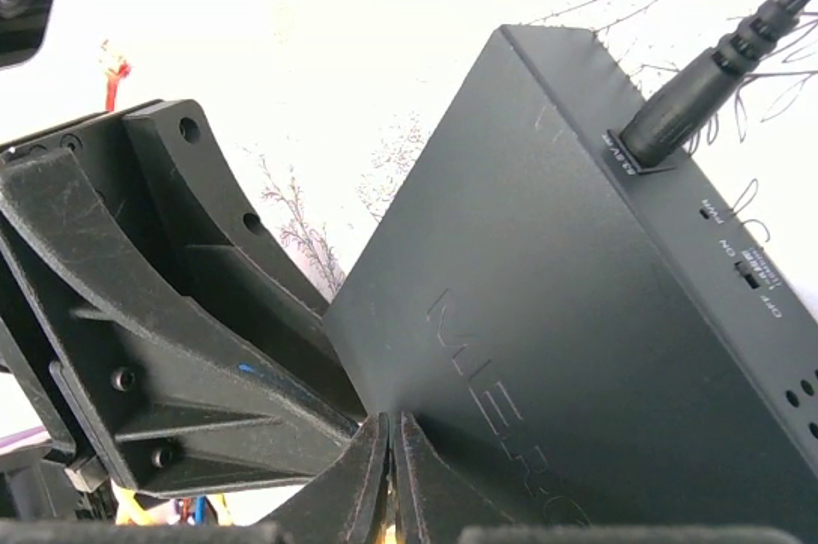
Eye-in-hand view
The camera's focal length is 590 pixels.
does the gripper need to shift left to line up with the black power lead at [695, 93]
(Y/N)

N

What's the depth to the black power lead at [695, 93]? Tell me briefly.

Estimated at 0.082 m.

